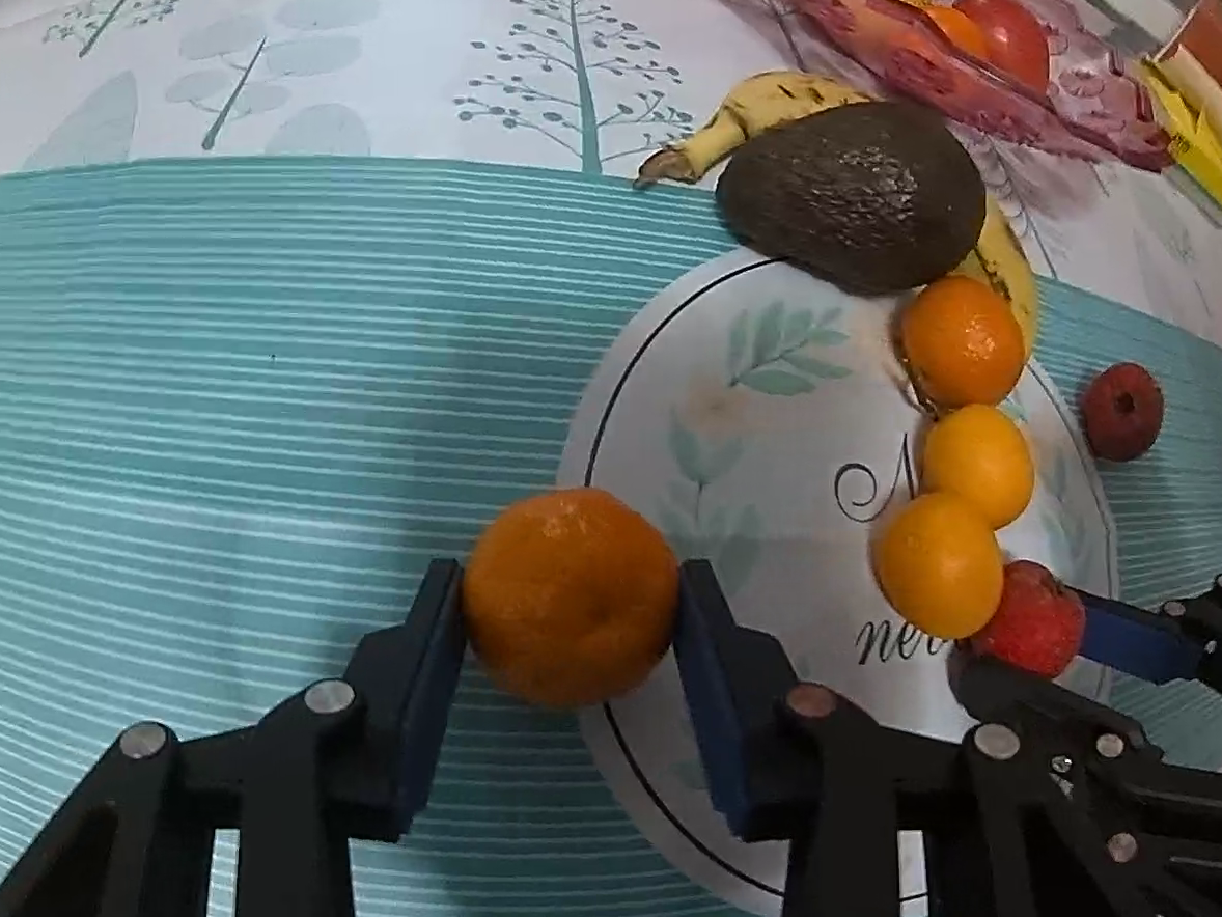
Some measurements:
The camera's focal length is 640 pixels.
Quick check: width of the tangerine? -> The tangerine: about 3.7 cm.
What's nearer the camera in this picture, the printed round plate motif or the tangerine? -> That would be the tangerine.
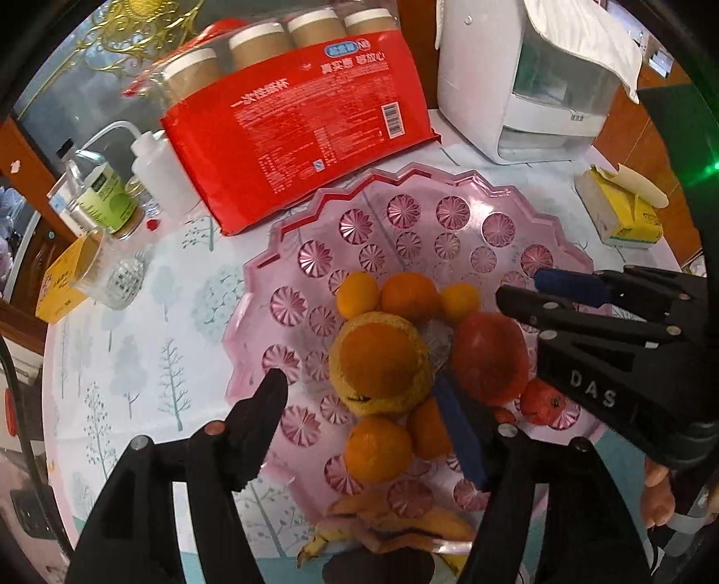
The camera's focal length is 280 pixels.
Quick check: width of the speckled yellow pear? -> The speckled yellow pear: about 6.2 cm.
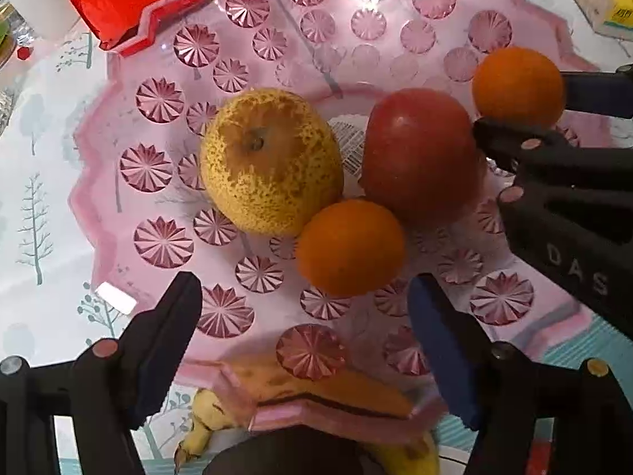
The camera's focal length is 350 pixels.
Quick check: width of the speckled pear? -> The speckled pear: about 6.2 cm.
